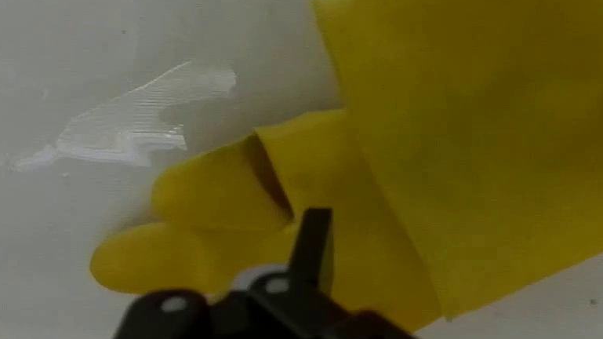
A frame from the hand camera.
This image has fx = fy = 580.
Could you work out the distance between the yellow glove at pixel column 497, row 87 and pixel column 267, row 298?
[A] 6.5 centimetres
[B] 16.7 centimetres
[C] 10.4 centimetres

[C] 10.4 centimetres

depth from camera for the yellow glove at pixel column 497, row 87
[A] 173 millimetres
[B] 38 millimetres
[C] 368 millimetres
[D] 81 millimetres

[A] 173 millimetres

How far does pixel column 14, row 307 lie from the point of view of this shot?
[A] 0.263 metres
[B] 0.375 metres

[A] 0.263 metres

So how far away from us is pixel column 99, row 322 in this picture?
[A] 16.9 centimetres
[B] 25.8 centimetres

[B] 25.8 centimetres

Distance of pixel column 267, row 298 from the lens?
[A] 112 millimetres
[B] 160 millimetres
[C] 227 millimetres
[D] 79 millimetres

[A] 112 millimetres

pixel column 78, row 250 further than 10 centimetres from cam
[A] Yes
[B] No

[A] Yes

